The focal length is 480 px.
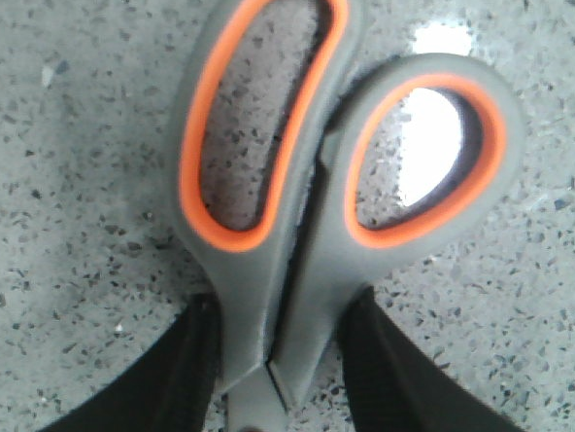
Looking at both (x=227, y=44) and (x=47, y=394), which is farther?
(x=47, y=394)

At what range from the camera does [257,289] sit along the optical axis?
0.111 metres

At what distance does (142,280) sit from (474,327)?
0.290 feet

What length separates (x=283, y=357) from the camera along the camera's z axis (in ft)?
0.379

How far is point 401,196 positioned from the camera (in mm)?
121

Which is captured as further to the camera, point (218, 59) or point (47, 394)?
point (47, 394)

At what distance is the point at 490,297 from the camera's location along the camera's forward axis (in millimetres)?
126

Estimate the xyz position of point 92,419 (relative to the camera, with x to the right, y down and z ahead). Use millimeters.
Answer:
(-27, 28, 67)

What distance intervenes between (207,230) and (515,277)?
0.079m

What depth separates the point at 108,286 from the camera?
13.0 centimetres

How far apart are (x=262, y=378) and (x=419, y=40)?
0.290 feet

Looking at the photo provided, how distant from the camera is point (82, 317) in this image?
132 millimetres

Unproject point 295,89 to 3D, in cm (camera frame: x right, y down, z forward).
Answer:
(0.2, -3.1, 11.7)

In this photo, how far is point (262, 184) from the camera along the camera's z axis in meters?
0.122

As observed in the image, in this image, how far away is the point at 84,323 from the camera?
13.2cm

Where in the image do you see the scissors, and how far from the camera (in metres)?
(294, 273), 0.114 metres

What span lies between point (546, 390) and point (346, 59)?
0.331ft
